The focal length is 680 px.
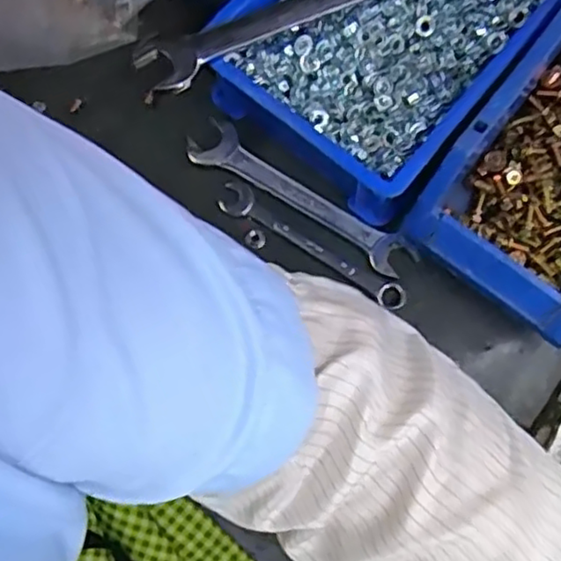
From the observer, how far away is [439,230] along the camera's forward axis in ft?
1.23

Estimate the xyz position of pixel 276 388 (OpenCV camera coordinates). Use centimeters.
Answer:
(-0.1, 3.4, 21.3)

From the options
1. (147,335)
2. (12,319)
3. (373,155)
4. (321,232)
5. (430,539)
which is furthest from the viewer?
(321,232)

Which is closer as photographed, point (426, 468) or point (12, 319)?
point (12, 319)

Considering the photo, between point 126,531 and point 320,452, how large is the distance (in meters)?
0.28

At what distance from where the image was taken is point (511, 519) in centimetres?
24.1

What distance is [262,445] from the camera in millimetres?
217

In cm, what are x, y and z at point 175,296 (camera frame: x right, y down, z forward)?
(-2.8, 0.4, 18.0)

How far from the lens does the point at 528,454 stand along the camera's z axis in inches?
10.32

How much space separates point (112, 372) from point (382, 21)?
311mm

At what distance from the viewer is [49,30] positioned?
427mm

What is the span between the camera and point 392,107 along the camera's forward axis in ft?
1.28

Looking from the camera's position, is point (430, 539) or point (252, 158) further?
point (252, 158)

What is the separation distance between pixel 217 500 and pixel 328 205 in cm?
21.1

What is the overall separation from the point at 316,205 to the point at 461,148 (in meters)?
0.10

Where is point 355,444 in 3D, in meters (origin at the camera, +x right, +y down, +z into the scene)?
(0.026, 0.058, 0.239)

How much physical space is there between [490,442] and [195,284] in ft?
0.45

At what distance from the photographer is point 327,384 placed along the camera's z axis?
9.23 inches

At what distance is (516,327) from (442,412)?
17.3 cm

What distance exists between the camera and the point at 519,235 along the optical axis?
39.6cm

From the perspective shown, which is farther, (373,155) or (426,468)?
(373,155)

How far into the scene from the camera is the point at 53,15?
0.43m

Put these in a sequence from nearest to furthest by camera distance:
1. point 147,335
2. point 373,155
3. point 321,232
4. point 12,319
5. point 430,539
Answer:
point 12,319
point 147,335
point 430,539
point 373,155
point 321,232
